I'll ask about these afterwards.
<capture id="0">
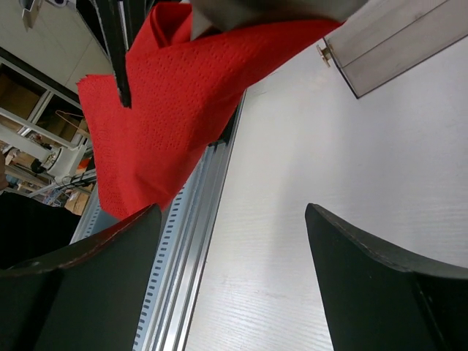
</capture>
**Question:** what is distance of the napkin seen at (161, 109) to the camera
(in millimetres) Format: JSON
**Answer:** {"answer_mm": 118}

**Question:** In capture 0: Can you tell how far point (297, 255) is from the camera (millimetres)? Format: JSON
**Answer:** {"answer_mm": 341}

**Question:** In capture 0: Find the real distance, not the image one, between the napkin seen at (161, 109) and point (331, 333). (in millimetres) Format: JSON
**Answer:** {"answer_mm": 115}

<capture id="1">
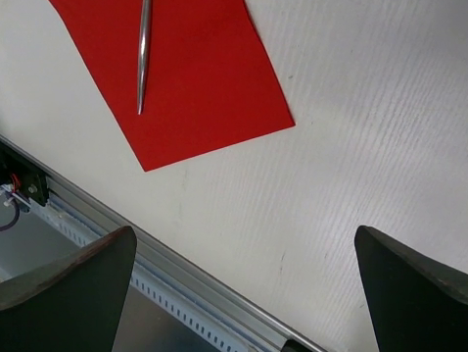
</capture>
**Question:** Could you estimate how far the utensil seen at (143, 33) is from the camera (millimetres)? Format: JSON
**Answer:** {"answer_mm": 327}

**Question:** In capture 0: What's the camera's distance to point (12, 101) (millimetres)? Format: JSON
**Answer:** {"answer_mm": 2358}

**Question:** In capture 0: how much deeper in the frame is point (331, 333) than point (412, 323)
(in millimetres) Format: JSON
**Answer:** {"answer_mm": 52}

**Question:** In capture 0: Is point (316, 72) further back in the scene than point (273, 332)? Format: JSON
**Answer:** {"answer": true}

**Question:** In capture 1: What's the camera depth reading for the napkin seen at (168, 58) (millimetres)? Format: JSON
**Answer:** {"answer_mm": 328}

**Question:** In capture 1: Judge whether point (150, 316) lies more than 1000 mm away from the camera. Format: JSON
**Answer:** {"answer": false}

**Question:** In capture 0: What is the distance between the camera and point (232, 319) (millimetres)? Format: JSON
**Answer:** {"answer_mm": 359}

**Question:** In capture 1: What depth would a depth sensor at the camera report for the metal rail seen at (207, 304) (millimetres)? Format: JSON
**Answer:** {"answer_mm": 472}

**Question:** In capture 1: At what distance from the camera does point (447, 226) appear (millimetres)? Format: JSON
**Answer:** {"answer_mm": 254}

